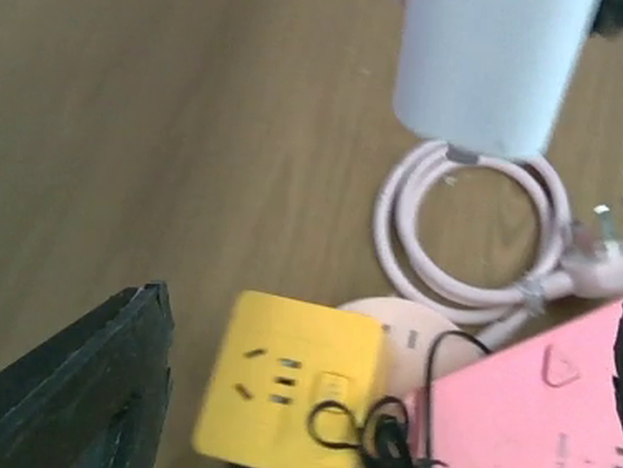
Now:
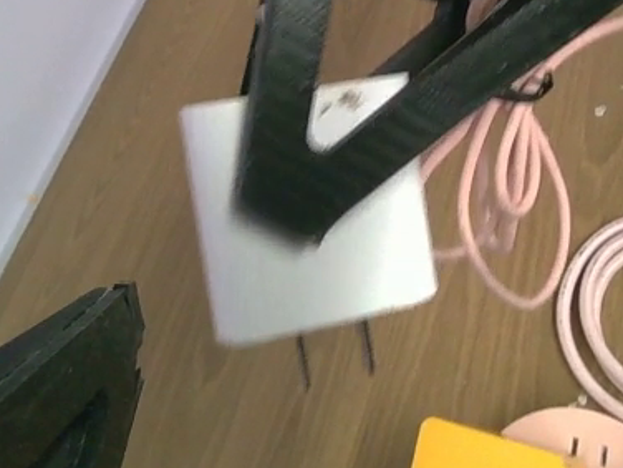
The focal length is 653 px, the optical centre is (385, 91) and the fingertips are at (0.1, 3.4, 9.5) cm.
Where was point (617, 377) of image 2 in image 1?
[427, 272]
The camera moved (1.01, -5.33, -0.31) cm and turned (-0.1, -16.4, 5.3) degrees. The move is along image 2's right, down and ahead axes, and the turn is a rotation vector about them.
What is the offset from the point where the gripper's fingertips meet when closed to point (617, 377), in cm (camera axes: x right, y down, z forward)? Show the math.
In image 1: (427, 272)
Lens distortion: small
Without the rotation = (427, 272) rotated by (0.1, 16.4, -5.3) degrees = (642, 269)
Shift in y = 269 - 377 = -108 px
Pixels from centre = 269 - 91 = 178 px
Depth = (focal length * move down - pixels from centre * move ahead) / shift = (653 * (-5.33) - 178 * (-0.31)) / (-108) = (-3480.49 - (-55.18)) / (-108) = -3425.31 / (-108) = 31.7 cm
Right of the camera ≈ 11.4 cm
Down from the camera ≈ 14.0 cm
From the fingertips = (right, down, depth) - fingertips = (11.4, 14.0, 31.7) - (0.1, 3.4, 9.5) = (11.3, 10.6, 22.2) cm
Between the fingers? no
